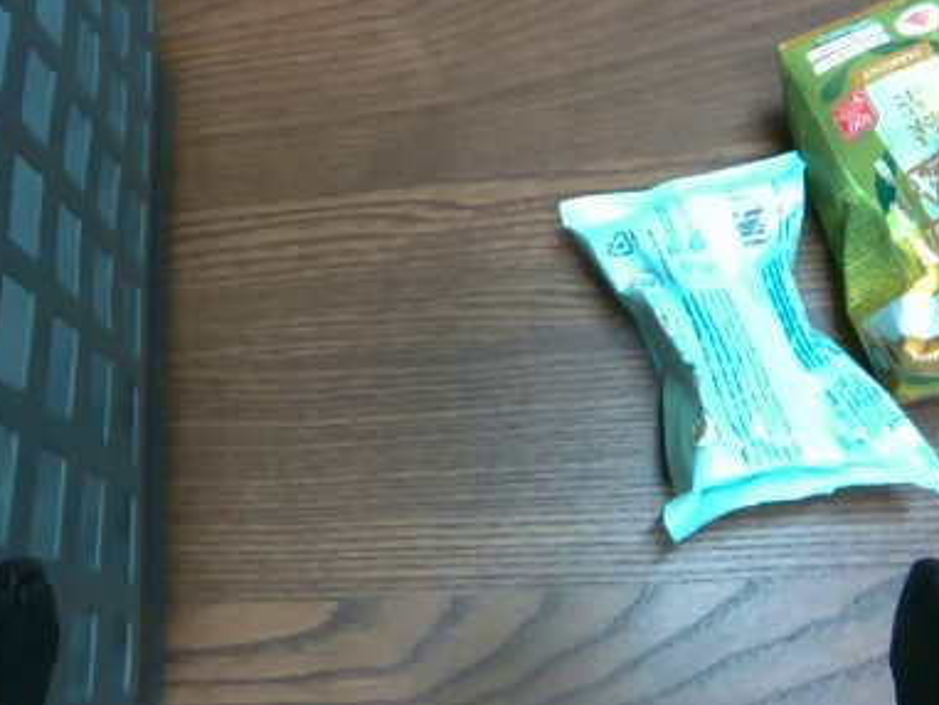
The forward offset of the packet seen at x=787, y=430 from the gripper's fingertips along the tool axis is 5 in.
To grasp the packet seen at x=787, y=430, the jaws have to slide right.
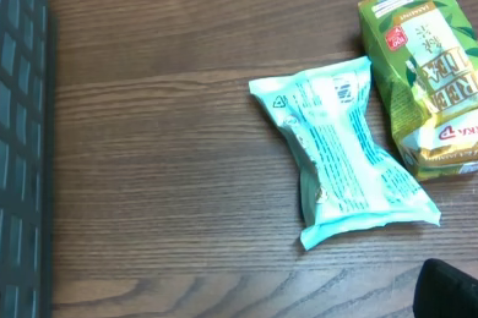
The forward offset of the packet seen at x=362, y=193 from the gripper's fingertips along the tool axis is 5 in.
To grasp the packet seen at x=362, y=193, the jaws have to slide right.
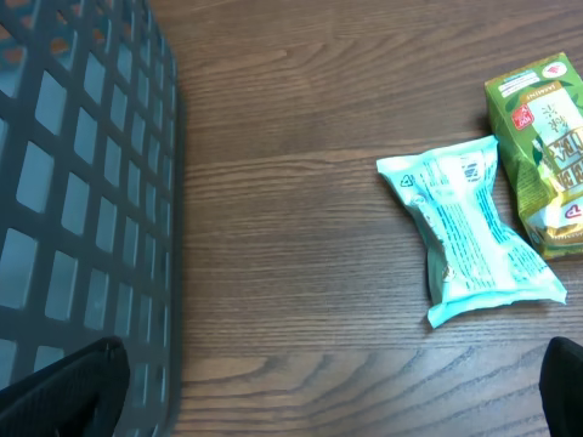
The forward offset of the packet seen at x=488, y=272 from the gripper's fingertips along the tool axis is 5 in.
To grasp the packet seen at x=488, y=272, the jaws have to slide right.
